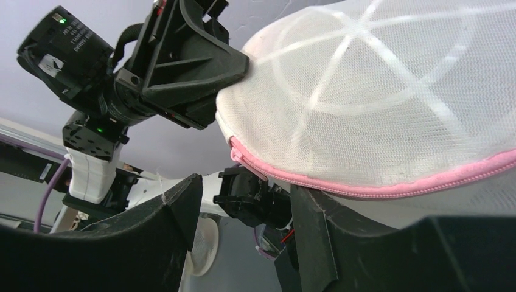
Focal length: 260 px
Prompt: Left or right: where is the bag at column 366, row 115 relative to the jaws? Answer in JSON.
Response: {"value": "right"}

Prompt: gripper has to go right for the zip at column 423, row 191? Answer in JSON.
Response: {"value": true}

